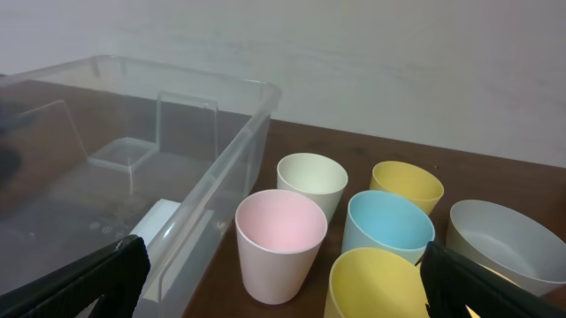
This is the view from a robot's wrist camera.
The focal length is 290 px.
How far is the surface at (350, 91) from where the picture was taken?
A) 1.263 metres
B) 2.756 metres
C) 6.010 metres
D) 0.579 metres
D

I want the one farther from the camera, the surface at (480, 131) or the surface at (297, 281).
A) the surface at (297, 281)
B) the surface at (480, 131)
B

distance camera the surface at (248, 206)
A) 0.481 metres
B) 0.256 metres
B

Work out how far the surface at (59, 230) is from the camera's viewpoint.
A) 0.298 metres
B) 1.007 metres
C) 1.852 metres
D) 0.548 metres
A

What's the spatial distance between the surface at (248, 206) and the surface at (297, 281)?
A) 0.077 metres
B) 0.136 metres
A

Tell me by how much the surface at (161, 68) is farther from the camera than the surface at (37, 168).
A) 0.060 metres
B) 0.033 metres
A

